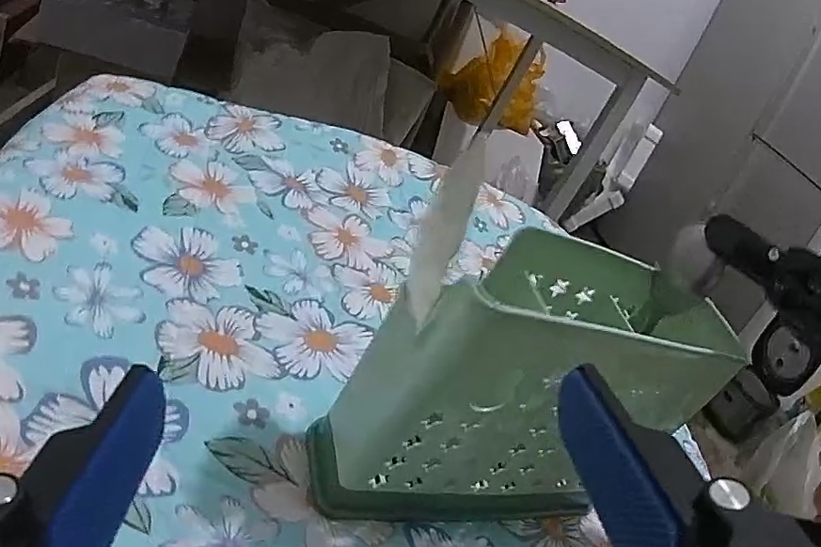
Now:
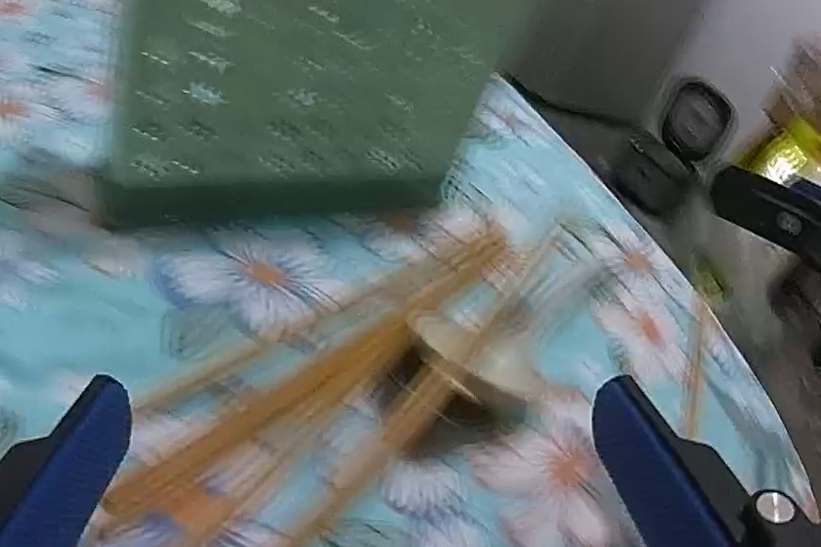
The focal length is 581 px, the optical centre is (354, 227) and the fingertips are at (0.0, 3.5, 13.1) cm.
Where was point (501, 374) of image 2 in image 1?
out of view
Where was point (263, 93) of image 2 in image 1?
[495, 445]
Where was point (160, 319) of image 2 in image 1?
out of view
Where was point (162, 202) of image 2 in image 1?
[375, 503]
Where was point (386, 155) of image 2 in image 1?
[564, 481]
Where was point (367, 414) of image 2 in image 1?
out of view
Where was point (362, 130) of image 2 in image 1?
[555, 466]
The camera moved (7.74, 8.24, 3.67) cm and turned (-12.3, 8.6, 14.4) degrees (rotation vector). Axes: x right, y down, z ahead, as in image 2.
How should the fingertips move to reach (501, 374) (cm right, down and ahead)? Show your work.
Match in image 1: out of view, so can't triangulate
Depth: about 21.0 cm
Right of the camera: about 5.6 cm
Down from the camera: about 5.5 cm
Offset = (right, down, depth) - fingertips = (5.6, 5.5, 21.0) - (0.0, 3.5, 13.1) = (5.6, 2.0, 7.9) cm
Between the fingers? no
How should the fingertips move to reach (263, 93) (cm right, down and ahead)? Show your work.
Match in image 1: (495, 445)
Lens distortion: too large to triangulate
Depth: about 22.6 cm
Right of the camera: about -3.6 cm
Down from the camera: about -5.4 cm
Offset = (right, down, depth) - fingertips = (-3.6, -5.4, 22.6) - (0.0, 3.5, 13.1) = (-3.6, -8.9, 9.5) cm
Between the fingers? no
